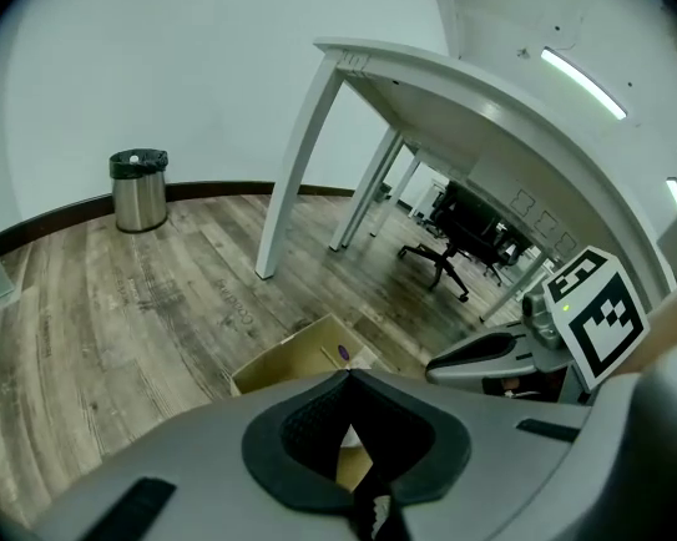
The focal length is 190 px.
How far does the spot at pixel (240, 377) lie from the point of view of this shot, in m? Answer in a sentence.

Measured from the camera, the spot at pixel (240, 377) is 0.288 m away.

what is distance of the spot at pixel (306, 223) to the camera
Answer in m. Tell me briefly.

The depth of the spot at pixel (306, 223) is 1.198 m.

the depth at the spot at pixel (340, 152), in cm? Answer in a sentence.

The spot at pixel (340, 152) is at a depth of 160.1 cm.

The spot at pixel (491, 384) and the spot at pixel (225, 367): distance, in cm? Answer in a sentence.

The 3D distance between the spot at pixel (491, 384) and the spot at pixel (225, 367) comes to 52.7 cm.

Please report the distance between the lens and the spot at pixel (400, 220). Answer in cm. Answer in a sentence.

The distance between the lens and the spot at pixel (400, 220) is 249.8 cm.

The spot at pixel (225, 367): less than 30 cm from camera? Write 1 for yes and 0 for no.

0

